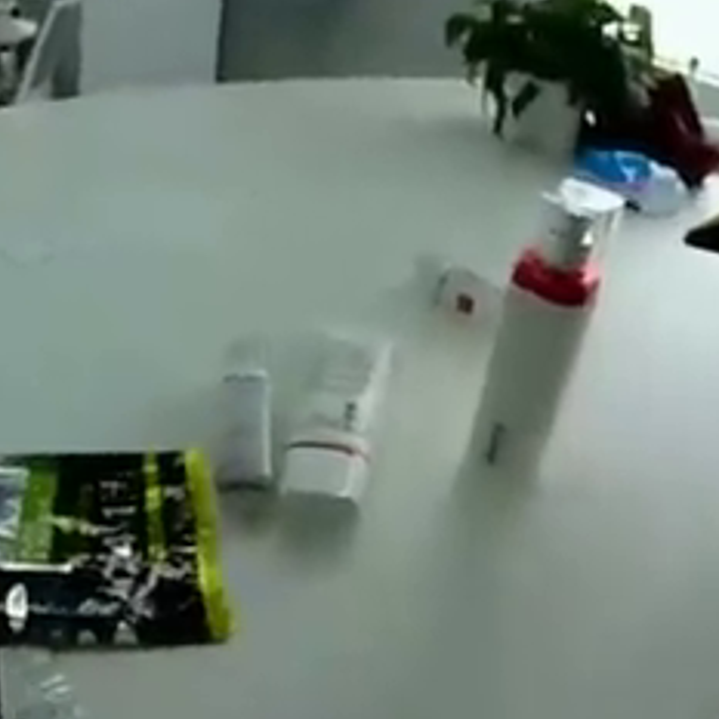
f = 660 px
Width across the small white bottle at (556,276), please. [centimeters] A rough figure will do. Reply in plain English.
Answer:
4 cm
depth from camera for the potted plant
[centimeters] A rough figure will do. Reply in plain English.
Answer:
That's 98 cm.
Work out how far the small white bottle at (556,276) is from the potted plant at (556,60). [centimeters] A rough figure will do. Reply in plain English.
Answer:
Around 81 cm.
